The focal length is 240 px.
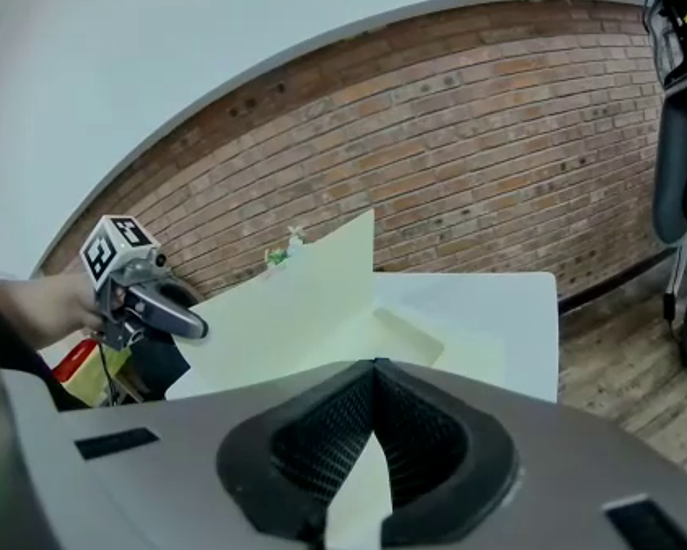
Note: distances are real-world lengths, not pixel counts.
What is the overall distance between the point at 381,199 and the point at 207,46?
76.2 cm

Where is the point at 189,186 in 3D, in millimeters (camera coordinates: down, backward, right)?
(-341, -895, -635)

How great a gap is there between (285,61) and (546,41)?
0.920 metres

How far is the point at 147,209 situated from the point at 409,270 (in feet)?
3.947

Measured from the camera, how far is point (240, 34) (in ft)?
1.614

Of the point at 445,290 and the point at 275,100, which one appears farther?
the point at 275,100

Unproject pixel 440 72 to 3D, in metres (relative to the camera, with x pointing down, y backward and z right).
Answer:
(-0.652, -0.596, 0.301)

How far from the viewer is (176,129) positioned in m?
0.778

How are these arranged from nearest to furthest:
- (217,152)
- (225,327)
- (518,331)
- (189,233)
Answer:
(225,327)
(518,331)
(217,152)
(189,233)

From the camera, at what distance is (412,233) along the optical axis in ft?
2.946

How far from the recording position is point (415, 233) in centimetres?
89.6

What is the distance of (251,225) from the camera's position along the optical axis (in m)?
0.952

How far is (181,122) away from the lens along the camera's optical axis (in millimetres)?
764

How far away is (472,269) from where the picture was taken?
949 millimetres

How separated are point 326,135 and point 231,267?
2.262 ft

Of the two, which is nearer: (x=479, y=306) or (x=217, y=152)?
(x=479, y=306)

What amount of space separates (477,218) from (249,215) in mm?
887

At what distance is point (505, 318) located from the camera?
0.383 metres

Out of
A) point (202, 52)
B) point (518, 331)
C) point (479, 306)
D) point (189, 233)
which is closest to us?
point (518, 331)

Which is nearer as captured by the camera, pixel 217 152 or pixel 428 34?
pixel 428 34

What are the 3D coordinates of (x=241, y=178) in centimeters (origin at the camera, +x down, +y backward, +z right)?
(-35.2, -85.7, -38.9)

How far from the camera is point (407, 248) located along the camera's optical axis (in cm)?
93.1

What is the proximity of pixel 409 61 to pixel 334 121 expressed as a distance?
0.321m
